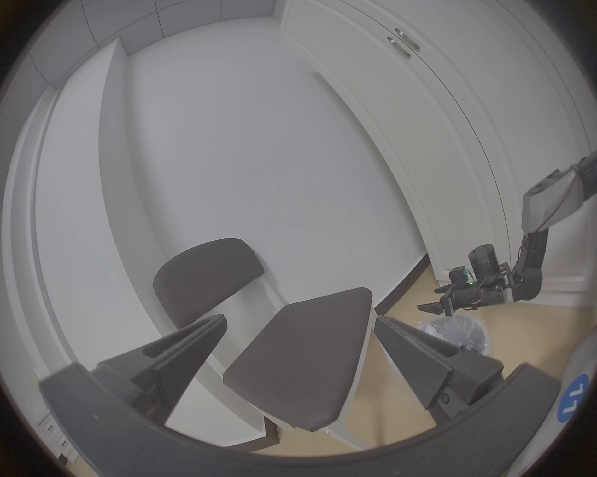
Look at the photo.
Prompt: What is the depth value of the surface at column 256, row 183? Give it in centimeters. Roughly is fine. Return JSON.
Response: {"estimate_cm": 70}

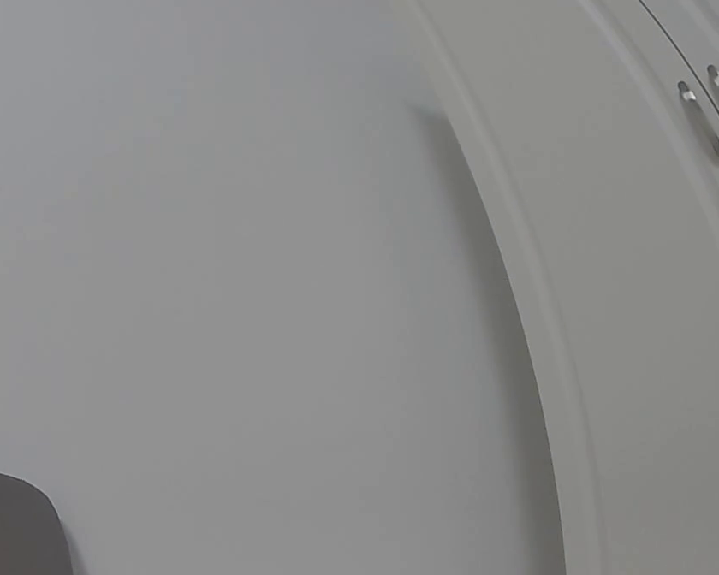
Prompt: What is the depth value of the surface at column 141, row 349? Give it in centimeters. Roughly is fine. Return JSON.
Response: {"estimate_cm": 56}

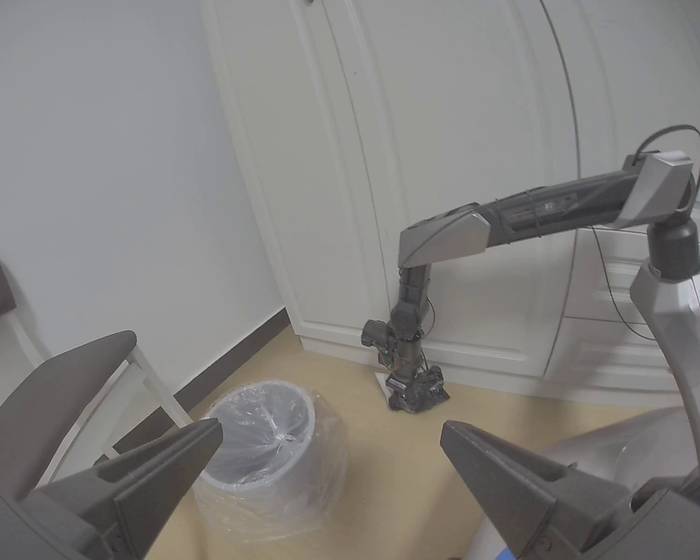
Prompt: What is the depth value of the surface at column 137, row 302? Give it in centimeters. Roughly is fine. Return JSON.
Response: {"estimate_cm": 56}

